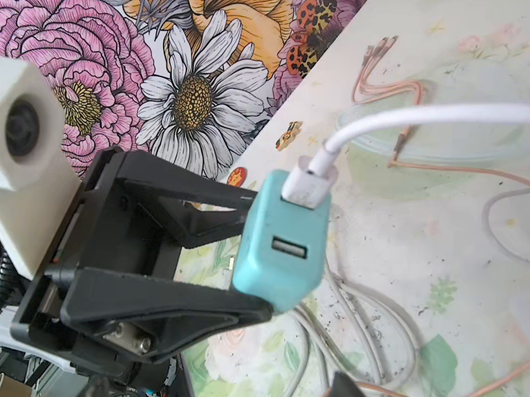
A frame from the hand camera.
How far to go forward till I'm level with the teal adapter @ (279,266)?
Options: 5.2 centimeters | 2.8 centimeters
2.8 centimeters
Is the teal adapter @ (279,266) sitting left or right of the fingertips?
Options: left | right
right
